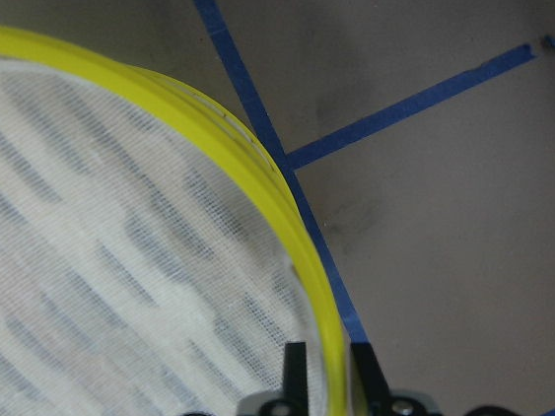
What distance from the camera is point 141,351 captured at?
0.580ft

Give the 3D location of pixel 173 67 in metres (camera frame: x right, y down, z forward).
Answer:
(-0.054, -0.072, 0.236)

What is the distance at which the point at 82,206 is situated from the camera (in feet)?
0.53

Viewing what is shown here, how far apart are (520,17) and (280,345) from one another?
0.709 ft

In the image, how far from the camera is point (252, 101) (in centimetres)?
24.3

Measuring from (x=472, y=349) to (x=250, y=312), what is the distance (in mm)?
188

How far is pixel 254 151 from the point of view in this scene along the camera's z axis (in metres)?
0.15

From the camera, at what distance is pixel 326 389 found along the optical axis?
148 millimetres

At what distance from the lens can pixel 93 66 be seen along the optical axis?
11.8cm

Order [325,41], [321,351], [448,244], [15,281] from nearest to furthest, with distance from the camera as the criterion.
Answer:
[321,351] → [15,281] → [325,41] → [448,244]

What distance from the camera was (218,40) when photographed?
235mm

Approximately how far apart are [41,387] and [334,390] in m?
0.11

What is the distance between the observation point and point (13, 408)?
0.577 ft

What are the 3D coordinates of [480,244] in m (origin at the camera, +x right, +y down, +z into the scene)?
(0.124, 0.023, 0.274)

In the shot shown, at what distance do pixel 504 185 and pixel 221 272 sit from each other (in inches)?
7.35

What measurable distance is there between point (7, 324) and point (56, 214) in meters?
0.05

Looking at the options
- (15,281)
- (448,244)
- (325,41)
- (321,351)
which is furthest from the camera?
(448,244)

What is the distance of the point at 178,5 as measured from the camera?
0.23 m

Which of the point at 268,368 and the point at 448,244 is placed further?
the point at 448,244

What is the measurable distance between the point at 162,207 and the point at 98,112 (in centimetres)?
3.8

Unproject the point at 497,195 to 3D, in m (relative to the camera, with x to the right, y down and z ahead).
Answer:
(0.131, -0.007, 0.267)

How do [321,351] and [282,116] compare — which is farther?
[282,116]
